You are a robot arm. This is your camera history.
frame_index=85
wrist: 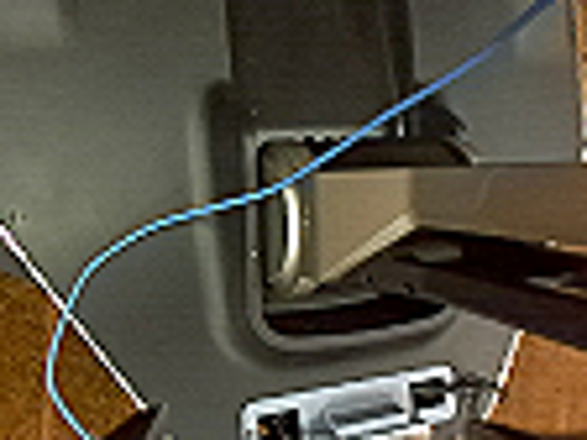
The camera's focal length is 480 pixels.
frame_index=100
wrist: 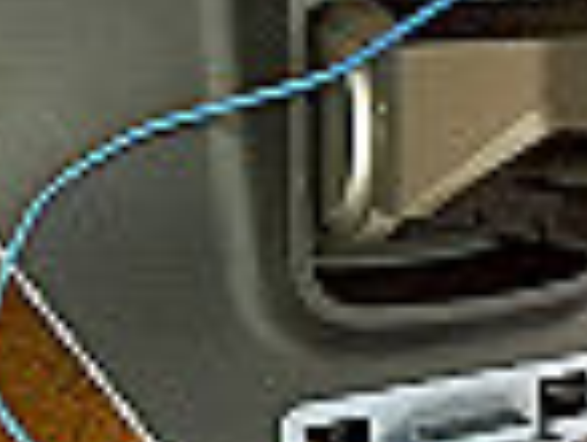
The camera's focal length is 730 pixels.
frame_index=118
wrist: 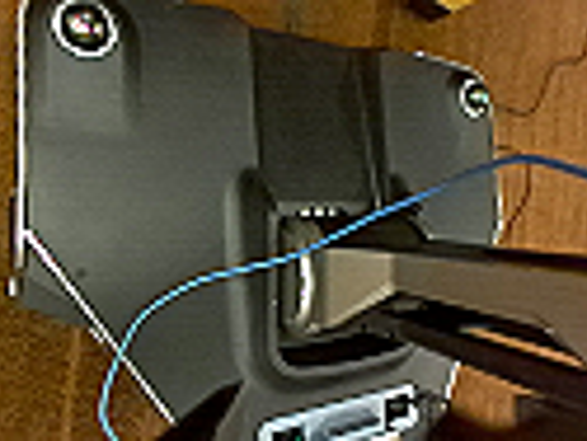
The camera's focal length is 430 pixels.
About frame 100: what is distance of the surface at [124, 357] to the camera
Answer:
Around 37.4 cm
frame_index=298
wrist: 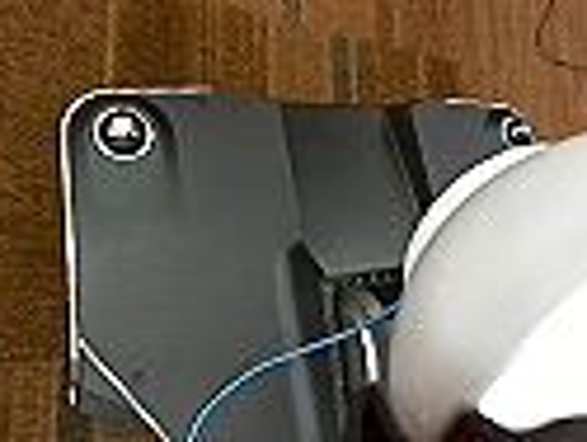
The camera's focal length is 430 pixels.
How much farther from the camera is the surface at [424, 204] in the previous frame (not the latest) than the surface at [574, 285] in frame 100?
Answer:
15.1 cm
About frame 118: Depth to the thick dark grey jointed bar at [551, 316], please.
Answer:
Around 22.0 cm
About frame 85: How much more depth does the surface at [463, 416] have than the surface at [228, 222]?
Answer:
Around 12.3 cm
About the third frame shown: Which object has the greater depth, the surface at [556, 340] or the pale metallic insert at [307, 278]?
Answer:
The pale metallic insert at [307, 278]
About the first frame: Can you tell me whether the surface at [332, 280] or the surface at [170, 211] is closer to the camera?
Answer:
The surface at [332, 280]
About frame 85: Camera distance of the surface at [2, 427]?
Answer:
Around 59.6 cm
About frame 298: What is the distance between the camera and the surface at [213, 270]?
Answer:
Around 43.0 cm
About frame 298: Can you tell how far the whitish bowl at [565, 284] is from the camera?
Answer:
Around 10.0 cm
